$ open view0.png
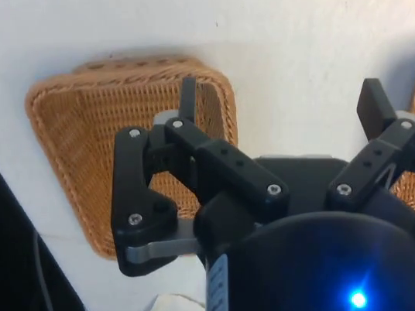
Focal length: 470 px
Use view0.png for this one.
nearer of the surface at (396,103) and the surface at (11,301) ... the surface at (396,103)
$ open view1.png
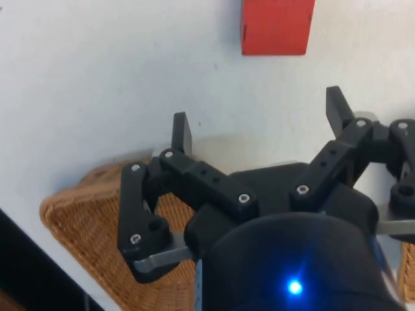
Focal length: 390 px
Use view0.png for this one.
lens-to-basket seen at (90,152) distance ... 55.8 cm
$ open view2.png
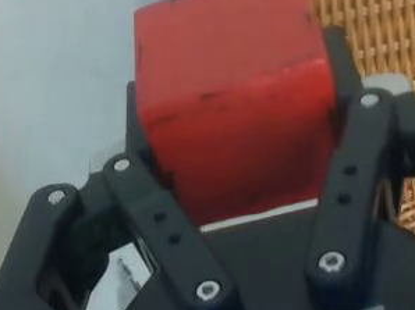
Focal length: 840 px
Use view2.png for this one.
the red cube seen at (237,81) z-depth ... 18.8 cm
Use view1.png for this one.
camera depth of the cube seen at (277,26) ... 28.6 cm
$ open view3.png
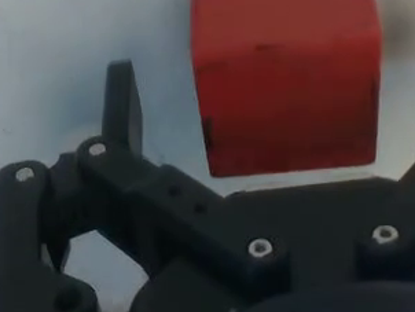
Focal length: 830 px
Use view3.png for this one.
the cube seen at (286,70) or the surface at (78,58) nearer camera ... the cube seen at (286,70)
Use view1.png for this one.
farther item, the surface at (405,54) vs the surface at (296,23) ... the surface at (405,54)
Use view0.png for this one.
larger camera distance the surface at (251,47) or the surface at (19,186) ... the surface at (19,186)
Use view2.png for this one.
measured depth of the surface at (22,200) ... 48.2 cm
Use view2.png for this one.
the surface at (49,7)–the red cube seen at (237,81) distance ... 23.8 cm
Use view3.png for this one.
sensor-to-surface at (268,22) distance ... 21.2 cm
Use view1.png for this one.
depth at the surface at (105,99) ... 39.6 cm
